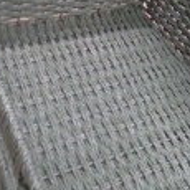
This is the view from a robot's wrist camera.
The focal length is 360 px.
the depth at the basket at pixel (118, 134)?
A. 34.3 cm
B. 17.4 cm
A.

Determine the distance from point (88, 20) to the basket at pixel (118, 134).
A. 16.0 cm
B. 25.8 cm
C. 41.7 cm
A.

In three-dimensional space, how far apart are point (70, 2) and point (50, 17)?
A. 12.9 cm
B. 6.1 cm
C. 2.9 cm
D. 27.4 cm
C.

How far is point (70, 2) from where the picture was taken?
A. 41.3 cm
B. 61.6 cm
A.

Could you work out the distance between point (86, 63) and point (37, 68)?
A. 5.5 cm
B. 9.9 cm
A.

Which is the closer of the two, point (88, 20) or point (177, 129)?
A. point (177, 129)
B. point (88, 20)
A.

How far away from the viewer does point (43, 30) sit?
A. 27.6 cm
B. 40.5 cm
B.

